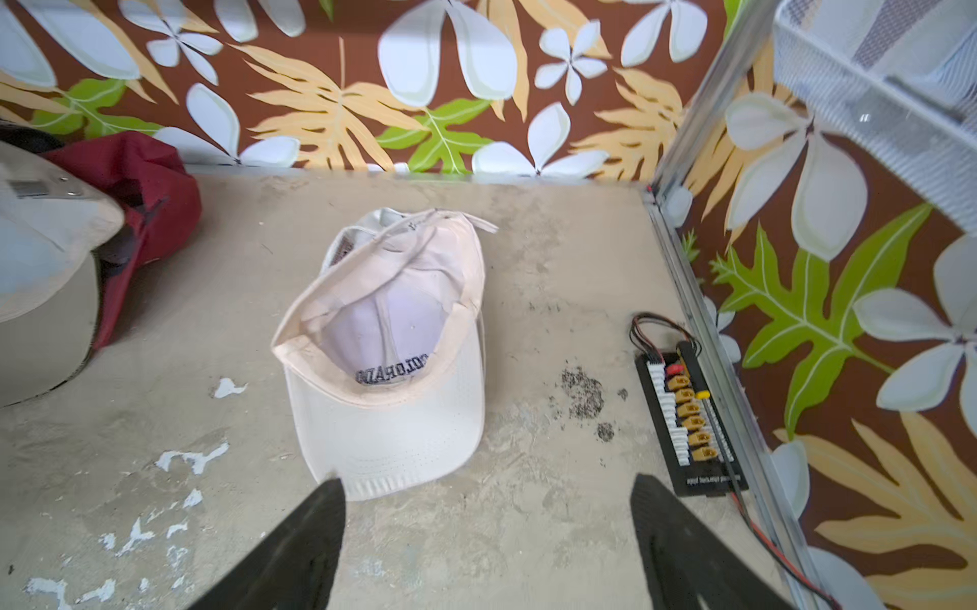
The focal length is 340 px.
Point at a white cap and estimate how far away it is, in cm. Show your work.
Location: (374, 344)
Edges: (370, 498), (388, 209)
Size in pixels = sqrt((388 - 370)**2 + (498 - 209)**2) = 290 px
Real size ~ 30.9 cm
Distance = focal length * real size / size in pixels = 340 * 30.9 / 290 = 36.2 cm
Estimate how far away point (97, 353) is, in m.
0.374
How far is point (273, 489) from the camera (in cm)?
32.1
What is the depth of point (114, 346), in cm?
37.9
